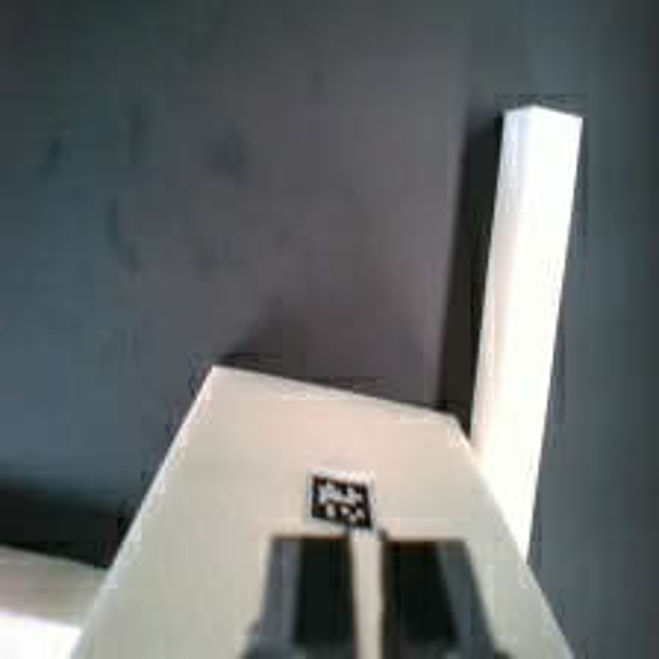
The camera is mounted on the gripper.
### Please tell me the depth of point column 389, row 42 as seen from the camera.
Looks like 0.209 m.

### distance from camera to point column 66, row 236?
About 0.217 m from the camera.

### Please tell me the depth of point column 116, row 66 as seen from the camera.
The depth is 0.208 m.

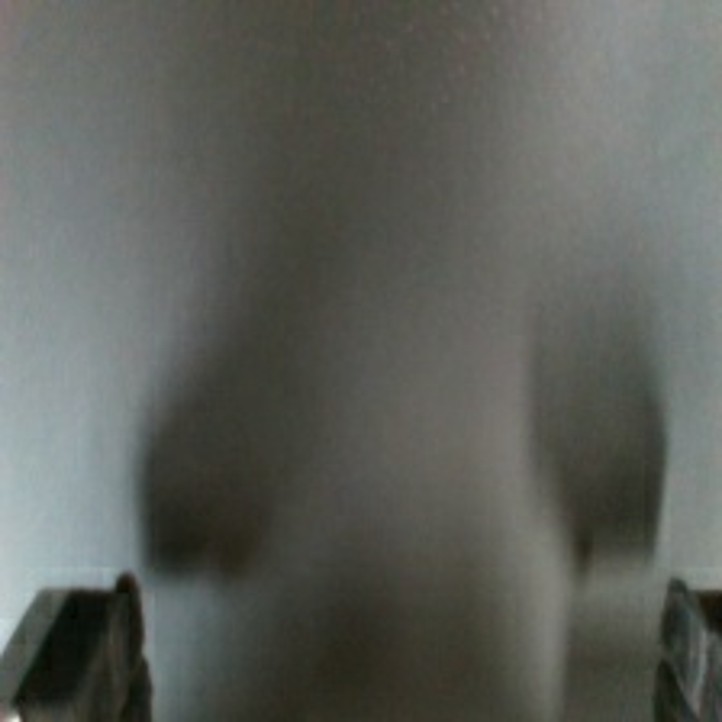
### Please tell me the depth of point column 304, row 91 as seen from the camera.
Looks like 0.074 m.

### distance from camera to point column 594, row 330?
About 0.083 m from the camera.

### Please tell me the depth of point column 120, row 398 as seen from the camera.
The depth is 0.082 m.

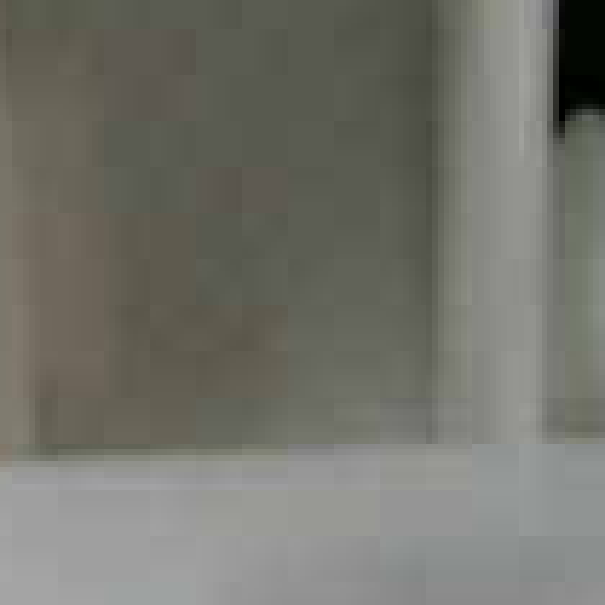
### Please tell me the depth of point column 417, row 527 as seen from the camera.
Looks like 0.070 m.

### distance from camera to point column 77, row 141?
About 0.125 m from the camera.

### Please tell me the depth of point column 8, row 227 as seen from the camera.
The depth is 0.123 m.

